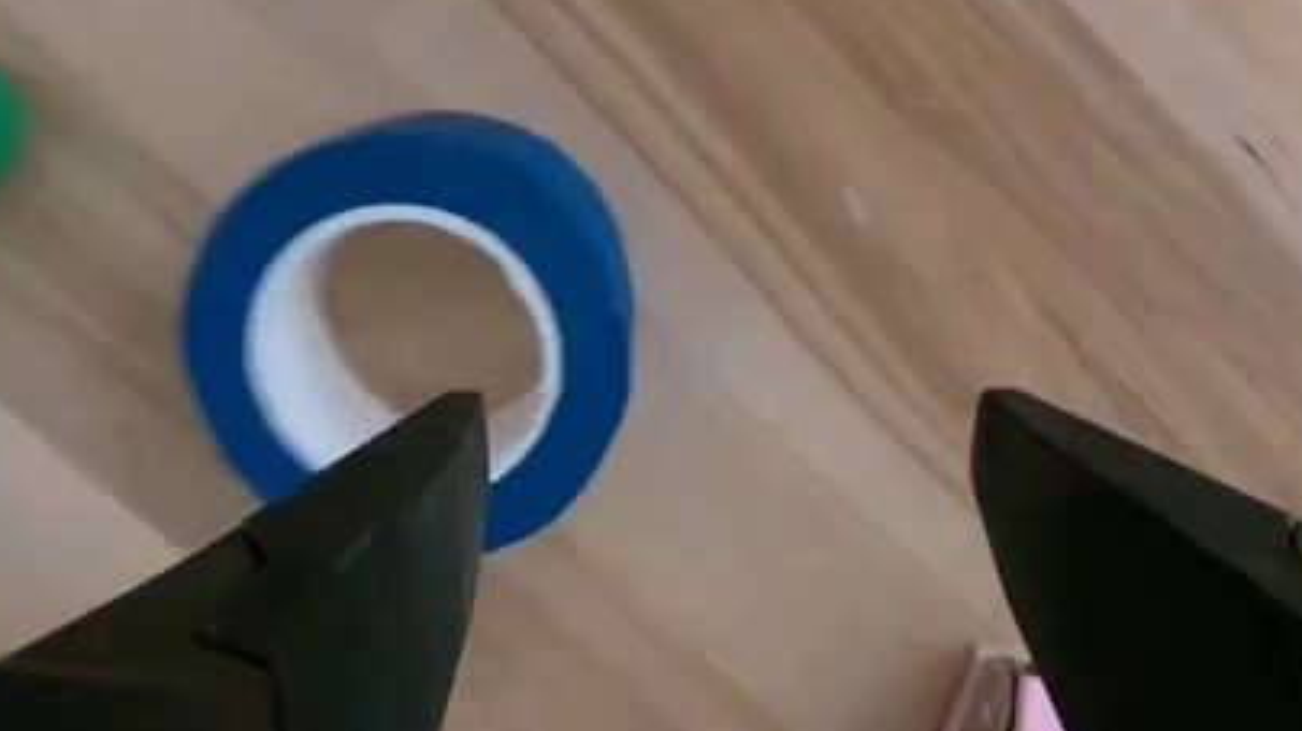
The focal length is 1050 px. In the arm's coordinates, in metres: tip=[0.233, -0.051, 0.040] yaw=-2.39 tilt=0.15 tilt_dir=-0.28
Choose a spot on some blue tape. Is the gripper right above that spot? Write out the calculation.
Blue tape: pixel (410, 326)
Going straight down, the gripper lands at: (747, 285)
Error right in the picture ~ -0.054 m
Error up in the picture ~ -0.007 m
Picture right, in the arm's axes = (cos(yaw), sin(yaw)) = (cos(-2.39), sin(-2.39)) = (-0.731, -0.683)
Picture up, in the arm's axes = (-sin(yaw), cos(yaw)) = (0.683, -0.731)
Move = error right * picture right + error up * picture up = -0.054 * (-0.731, -0.683) + (-0.007) * (0.683, -0.731) = (0.035, 0.042) m
Goal = tip + move = (0.233, -0.051) + (0.035, 0.042) = (0.268, -0.009) m
Distance to move = sqrt(0.035**2 + 0.042**2) = 0.055 m
Lined up (within 0.02 m)? 0.055 >= 0.02, so no
